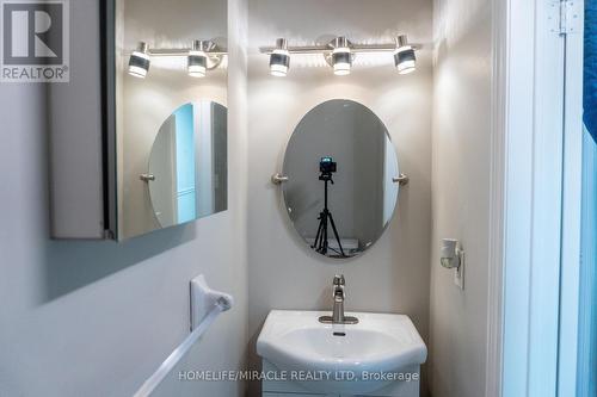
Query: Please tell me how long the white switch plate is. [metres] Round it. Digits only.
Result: 0.1
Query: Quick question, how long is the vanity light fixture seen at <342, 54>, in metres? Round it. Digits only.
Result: 0.6
